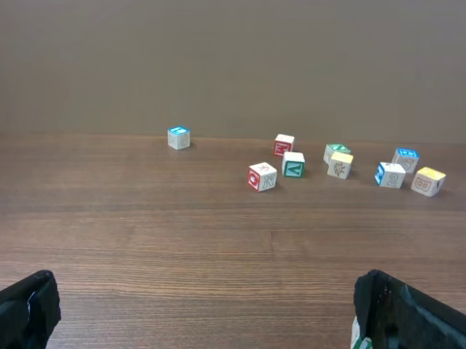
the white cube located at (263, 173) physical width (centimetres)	4.1
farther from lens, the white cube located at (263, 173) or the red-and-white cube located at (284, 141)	red-and-white cube
